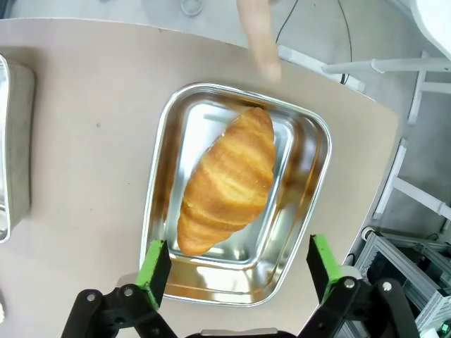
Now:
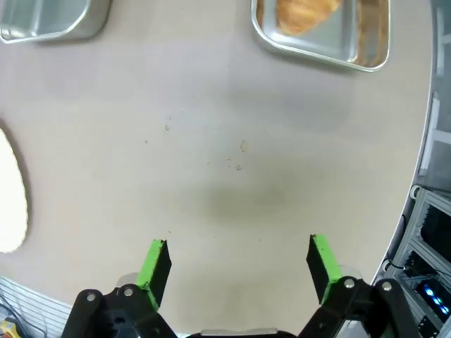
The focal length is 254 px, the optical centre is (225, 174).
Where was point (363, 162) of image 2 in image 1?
[253, 321]
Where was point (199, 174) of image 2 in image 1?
hidden
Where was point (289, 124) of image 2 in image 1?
[187, 302]
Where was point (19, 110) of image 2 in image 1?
out of view
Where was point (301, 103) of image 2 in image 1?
hidden
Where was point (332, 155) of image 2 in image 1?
[223, 319]
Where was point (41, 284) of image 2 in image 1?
out of view
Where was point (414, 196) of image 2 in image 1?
[365, 238]
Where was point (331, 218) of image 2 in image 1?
out of view
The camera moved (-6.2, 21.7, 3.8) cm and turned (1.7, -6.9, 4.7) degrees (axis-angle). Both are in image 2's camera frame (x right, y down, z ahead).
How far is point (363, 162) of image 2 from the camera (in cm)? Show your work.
Same point in image 1: (253, 321)
Lens distortion: too large to triangulate
Estimated depth ≈ 25.1 cm
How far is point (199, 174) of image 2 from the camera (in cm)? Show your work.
Same point in image 1: hidden, so can't triangulate
Estimated depth ≈ 25.5 cm
